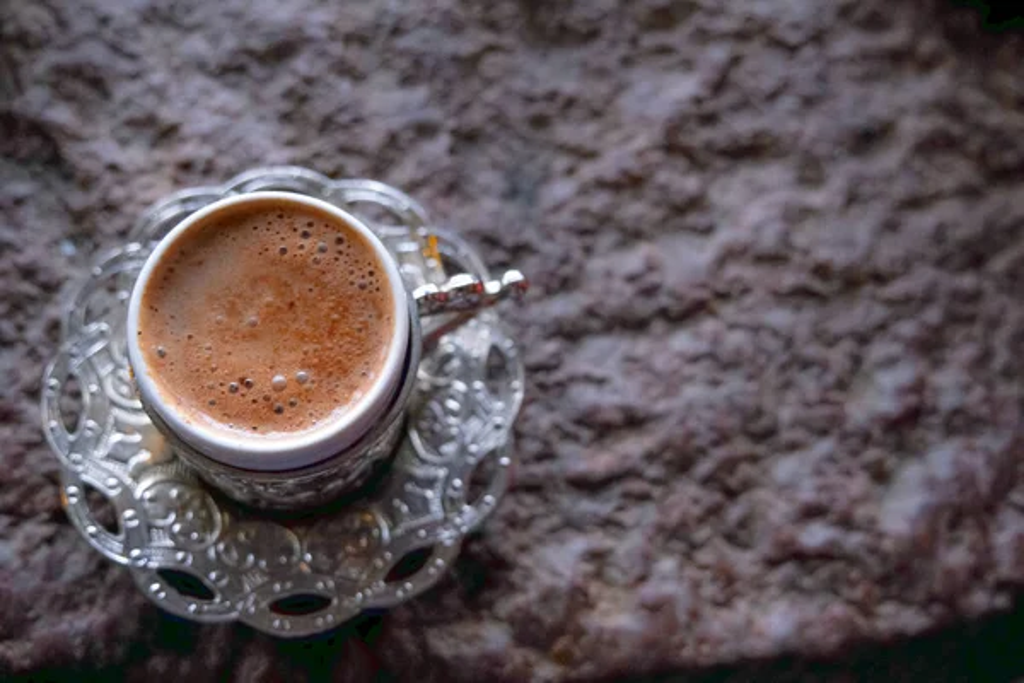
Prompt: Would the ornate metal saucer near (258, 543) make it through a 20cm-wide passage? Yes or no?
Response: yes

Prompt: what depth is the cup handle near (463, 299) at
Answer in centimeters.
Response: ~41.2cm

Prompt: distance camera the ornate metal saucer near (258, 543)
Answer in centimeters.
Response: ~42.9cm

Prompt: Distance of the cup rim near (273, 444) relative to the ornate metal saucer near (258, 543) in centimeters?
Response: ~5.3cm

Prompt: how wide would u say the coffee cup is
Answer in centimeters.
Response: ~6.5cm

